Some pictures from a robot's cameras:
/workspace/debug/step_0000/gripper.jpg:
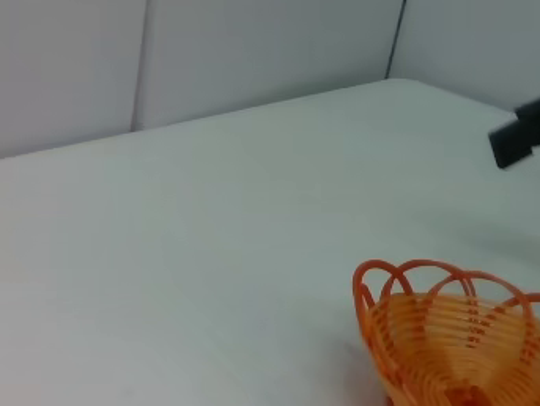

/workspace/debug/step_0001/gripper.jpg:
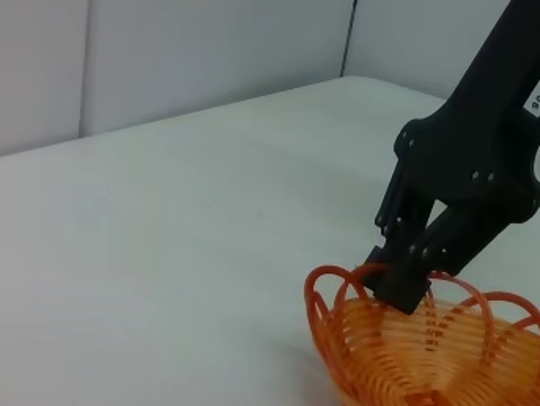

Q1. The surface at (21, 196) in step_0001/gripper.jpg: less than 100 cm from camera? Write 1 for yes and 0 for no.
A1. 1

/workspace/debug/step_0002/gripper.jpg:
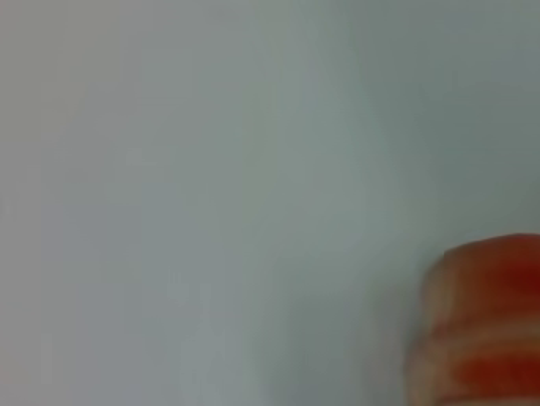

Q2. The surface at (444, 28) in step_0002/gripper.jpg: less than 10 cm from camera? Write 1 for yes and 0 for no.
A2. 0

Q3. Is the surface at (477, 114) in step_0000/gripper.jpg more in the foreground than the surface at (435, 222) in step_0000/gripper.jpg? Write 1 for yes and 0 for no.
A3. 0

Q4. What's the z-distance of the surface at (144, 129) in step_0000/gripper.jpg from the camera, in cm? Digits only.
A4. 64.8

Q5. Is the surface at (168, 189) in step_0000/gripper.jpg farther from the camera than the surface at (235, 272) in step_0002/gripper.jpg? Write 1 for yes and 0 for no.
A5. 1

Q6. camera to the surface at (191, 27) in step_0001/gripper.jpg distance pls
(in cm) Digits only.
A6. 68.3

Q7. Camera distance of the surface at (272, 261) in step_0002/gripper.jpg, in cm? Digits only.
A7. 23.4

